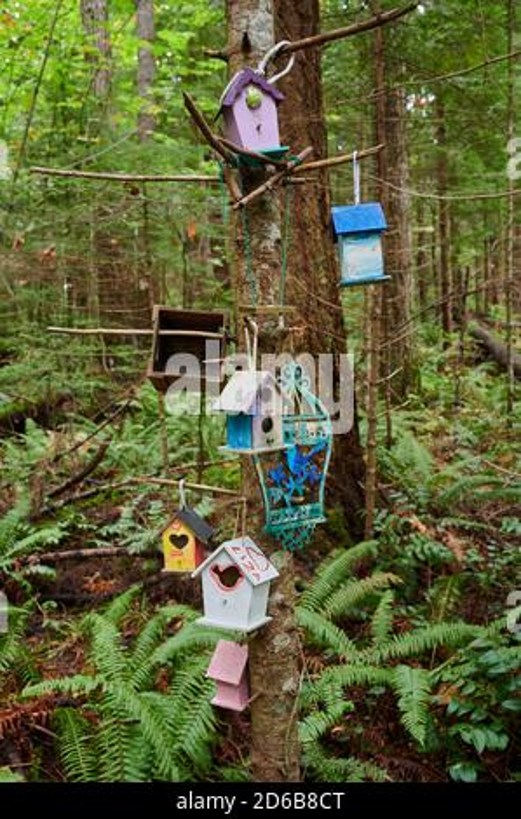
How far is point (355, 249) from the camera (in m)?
2.781
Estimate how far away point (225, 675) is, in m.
2.499
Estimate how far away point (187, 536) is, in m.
2.496
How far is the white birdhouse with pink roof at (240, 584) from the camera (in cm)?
229.1
